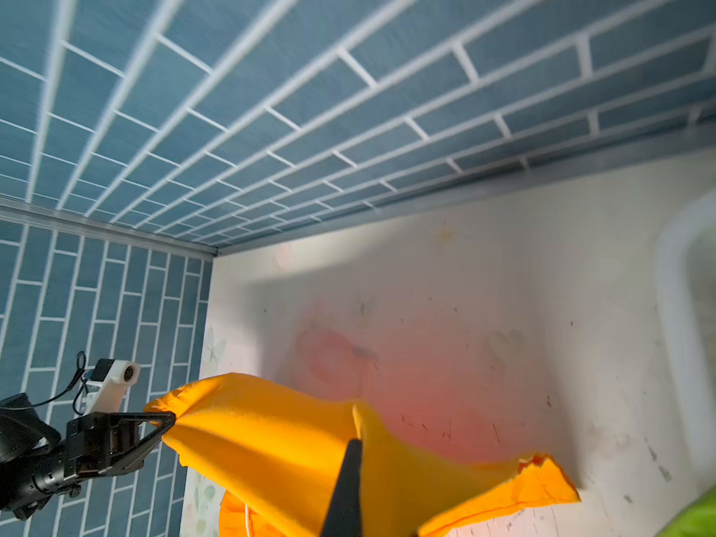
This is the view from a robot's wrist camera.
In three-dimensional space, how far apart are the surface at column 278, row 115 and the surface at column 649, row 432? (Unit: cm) ~39 cm
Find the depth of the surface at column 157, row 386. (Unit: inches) It's about 29 in away.
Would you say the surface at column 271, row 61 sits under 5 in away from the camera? no
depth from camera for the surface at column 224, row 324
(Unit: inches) It's roughly 28 in from the lens.
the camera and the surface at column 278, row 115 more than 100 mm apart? yes
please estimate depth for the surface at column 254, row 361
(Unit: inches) The camera is 24 in from the surface at column 254, row 361.
